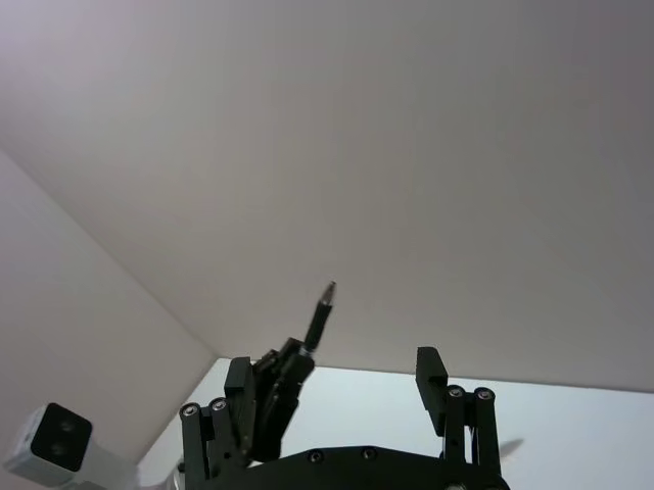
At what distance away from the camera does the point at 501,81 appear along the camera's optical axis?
26.1cm

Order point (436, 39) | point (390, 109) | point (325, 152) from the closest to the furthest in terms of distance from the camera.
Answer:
point (436, 39)
point (390, 109)
point (325, 152)

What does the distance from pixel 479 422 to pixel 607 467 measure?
35.1cm

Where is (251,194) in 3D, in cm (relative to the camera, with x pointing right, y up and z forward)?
(-8.6, 6.0, 47.8)

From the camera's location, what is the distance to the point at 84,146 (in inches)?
22.58

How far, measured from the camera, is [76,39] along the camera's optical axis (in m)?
0.43

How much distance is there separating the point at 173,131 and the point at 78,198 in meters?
0.39

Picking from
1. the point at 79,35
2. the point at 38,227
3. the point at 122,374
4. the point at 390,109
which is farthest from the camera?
the point at 122,374

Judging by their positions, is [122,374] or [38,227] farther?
[122,374]

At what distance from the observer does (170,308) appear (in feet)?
2.89

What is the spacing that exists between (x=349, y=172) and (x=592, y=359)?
0.998ft

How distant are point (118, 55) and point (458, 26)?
0.35 metres

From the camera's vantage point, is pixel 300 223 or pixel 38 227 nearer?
pixel 300 223

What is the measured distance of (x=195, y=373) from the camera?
2.904 ft

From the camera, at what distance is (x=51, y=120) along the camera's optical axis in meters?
0.56

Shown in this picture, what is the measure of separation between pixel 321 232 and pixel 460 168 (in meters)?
0.19

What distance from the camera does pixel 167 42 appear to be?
1.220 ft

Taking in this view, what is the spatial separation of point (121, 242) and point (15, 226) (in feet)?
0.55

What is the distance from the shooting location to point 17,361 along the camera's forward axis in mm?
657

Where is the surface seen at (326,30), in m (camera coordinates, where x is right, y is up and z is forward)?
(0.002, 0.158, 0.294)

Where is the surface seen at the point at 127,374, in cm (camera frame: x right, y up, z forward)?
(-38.5, -25.2, 78.1)

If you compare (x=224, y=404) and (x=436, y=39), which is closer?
(x=224, y=404)

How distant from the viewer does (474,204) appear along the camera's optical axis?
33.8cm
